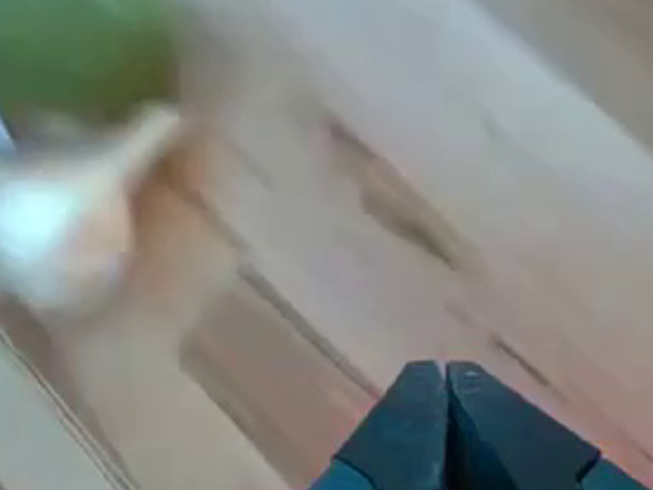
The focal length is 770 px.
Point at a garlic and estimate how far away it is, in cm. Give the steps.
Location: (50, 217)
Edge pixels: (66, 154), (121, 274)
Size in pixels = sqrt((121 - 66)**2 + (274 - 154)**2) = 132 px
Actual size ~ 3.7 cm
Distance = focal length * actual size / size in pixels = 770 * 3.7 / 132 = 21.6 cm
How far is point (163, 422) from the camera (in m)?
0.233
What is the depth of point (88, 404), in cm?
24.5
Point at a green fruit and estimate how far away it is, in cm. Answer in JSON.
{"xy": [67, 15], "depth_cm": 19.1}
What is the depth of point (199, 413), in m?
0.228
